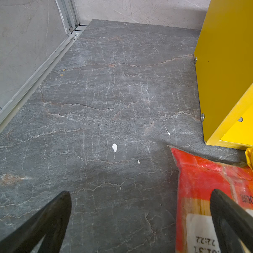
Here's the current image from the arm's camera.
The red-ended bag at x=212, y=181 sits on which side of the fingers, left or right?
right
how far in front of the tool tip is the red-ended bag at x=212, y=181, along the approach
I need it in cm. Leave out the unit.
2.5
